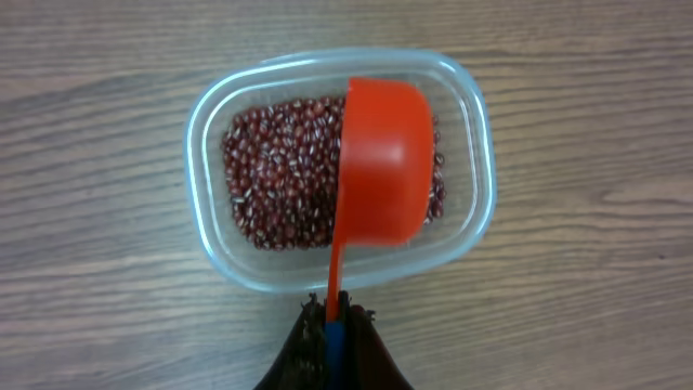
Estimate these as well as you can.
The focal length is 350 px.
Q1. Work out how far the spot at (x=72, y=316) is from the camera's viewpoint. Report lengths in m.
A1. 0.228m

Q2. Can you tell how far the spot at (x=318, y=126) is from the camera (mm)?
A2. 215mm

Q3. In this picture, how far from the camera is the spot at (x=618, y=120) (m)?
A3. 0.285m

